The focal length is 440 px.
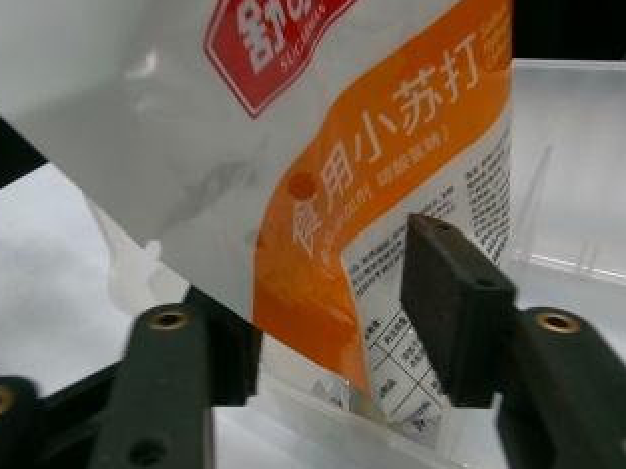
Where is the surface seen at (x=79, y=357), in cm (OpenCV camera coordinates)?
(-12.0, 6.3, 21.9)

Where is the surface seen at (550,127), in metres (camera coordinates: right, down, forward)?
(0.096, -0.043, 0.178)

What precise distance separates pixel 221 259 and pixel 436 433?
13.3cm

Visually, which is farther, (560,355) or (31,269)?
(31,269)

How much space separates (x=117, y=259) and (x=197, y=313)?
22.6 cm

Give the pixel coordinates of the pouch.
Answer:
(326, 115)

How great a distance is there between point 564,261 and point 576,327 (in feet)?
0.536

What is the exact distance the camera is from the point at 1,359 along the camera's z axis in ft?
0.735

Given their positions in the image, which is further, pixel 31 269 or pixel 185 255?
pixel 31 269

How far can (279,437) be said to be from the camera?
0.566 feet

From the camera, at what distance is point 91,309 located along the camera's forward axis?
244mm

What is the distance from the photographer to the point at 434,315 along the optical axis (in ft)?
0.282

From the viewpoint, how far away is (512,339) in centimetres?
7.3

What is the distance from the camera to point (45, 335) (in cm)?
23.3

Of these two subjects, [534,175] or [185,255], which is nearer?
[185,255]

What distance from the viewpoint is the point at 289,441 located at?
17.1 cm

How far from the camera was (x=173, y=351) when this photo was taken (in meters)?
0.065

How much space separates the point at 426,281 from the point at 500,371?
22 millimetres
